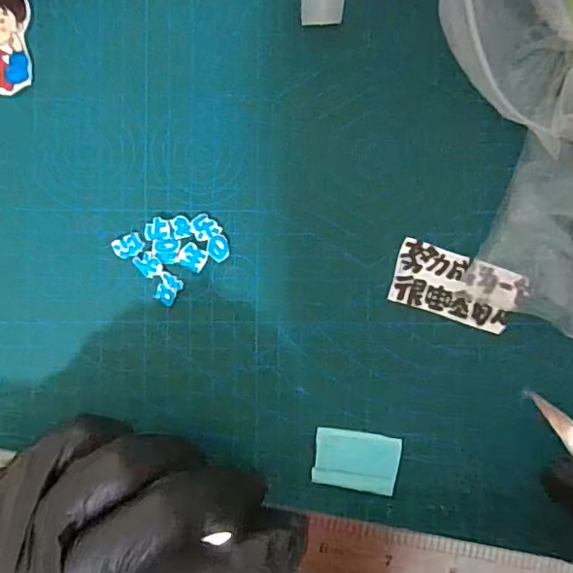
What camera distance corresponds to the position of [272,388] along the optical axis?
25.0cm

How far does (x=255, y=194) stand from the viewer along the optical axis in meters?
0.249

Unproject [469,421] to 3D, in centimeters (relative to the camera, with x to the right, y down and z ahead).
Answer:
(8.2, 6.1, 25.1)

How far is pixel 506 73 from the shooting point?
0.792 ft

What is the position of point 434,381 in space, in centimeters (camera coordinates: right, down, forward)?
(6.7, 4.3, 25.1)

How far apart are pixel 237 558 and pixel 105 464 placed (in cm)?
5.6

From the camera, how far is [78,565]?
0.174m

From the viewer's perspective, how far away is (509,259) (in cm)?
24.9

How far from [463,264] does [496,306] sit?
24mm

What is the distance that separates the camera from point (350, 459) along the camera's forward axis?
0.817 feet

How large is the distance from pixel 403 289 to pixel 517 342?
2.18 inches

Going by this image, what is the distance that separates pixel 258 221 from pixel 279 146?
0.115 ft

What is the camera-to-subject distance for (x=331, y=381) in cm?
25.1

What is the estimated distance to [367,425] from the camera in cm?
25.0

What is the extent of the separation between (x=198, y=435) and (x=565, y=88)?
8.41 inches

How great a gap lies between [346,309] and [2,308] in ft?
0.502

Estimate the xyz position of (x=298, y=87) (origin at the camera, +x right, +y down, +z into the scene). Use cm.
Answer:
(0.5, -8.9, 25.0)

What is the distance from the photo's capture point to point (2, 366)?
247mm
